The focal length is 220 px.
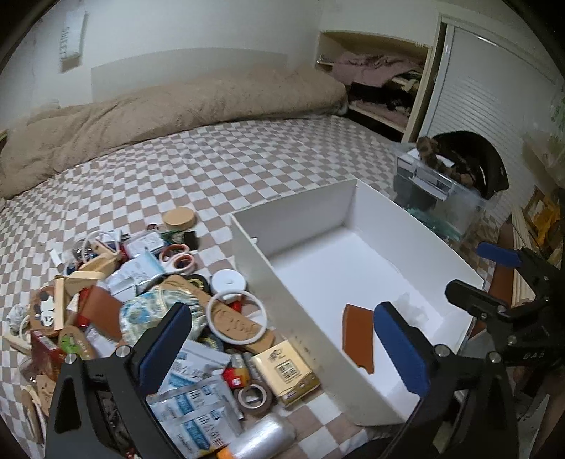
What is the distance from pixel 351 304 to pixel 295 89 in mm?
1030

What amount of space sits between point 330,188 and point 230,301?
24.2cm

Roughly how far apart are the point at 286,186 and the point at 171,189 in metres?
0.291

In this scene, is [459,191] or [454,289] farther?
[459,191]

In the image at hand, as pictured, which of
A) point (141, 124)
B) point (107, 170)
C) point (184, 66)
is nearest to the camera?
point (107, 170)

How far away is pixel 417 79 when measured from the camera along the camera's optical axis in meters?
0.746

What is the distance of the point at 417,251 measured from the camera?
0.325 m

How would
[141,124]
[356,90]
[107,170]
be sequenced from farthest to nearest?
[356,90], [141,124], [107,170]

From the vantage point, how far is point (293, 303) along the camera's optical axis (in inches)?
7.73

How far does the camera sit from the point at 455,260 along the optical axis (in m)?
0.264

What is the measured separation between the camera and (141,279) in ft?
0.848

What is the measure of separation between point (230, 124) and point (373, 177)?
0.634 meters

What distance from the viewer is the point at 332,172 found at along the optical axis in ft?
2.094

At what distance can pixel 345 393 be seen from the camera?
0.169 meters

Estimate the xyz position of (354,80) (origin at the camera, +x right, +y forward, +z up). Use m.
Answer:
(0.408, 0.987, 0.857)

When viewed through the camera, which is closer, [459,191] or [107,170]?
[459,191]

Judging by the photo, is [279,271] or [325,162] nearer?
[279,271]

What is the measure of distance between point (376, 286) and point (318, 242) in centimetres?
13.5

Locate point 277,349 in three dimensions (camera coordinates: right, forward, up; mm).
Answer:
(-6, 233, -142)

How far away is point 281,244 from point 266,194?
18.6 centimetres

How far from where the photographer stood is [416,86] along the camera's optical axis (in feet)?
2.492

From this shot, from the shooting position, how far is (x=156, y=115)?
0.684 metres

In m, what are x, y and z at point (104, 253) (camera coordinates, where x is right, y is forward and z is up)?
(-0.309, 0.287, -0.036)
